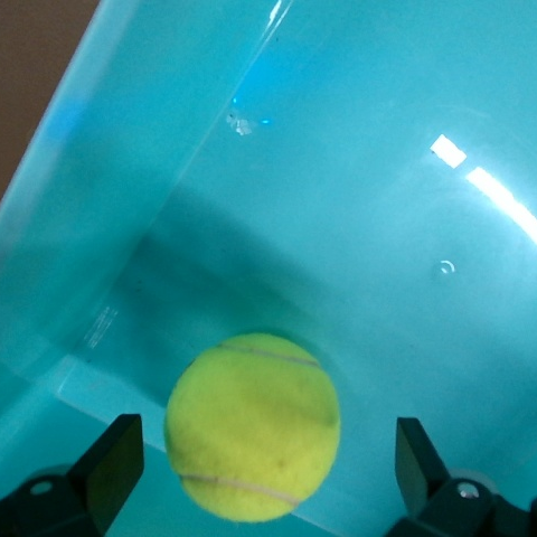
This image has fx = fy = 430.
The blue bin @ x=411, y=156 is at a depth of seventeen centimetres.
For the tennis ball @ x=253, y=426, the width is seven centimetres.
